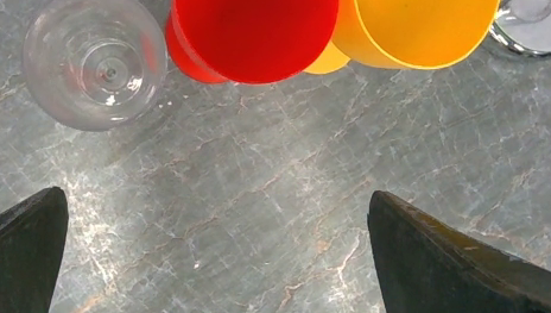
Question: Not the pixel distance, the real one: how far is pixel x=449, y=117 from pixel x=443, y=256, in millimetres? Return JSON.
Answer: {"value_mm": 377}

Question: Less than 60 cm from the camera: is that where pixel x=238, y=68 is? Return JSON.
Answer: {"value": true}

